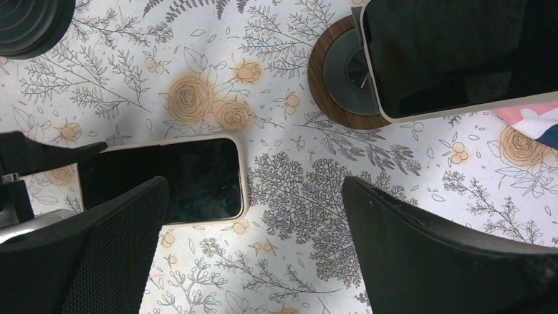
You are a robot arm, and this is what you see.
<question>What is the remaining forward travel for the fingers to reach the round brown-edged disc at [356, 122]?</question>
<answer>Roughly 9.5 centimeters.</answer>
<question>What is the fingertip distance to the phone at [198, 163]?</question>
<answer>About 12.4 centimeters.</answer>
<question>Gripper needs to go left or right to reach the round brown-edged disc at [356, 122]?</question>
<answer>From what I can see, right.</answer>
